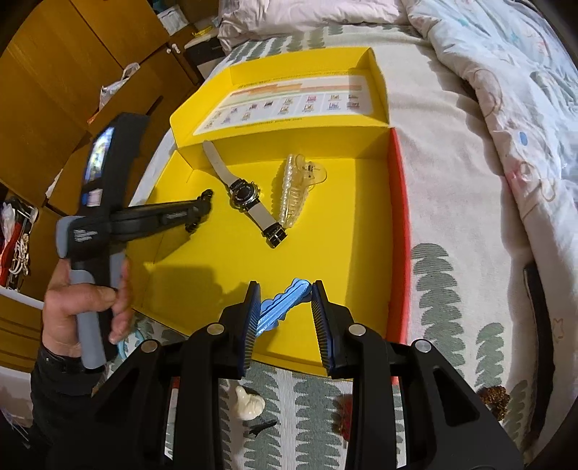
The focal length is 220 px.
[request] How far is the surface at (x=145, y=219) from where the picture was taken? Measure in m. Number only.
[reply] 0.14
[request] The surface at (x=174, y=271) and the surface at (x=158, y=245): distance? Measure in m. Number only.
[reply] 0.06
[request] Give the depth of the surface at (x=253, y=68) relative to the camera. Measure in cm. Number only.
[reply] 40
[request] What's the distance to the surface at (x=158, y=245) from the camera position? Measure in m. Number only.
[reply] 0.30
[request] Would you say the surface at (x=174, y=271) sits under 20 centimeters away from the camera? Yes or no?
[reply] no
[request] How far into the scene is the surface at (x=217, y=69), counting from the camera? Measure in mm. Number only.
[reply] 599
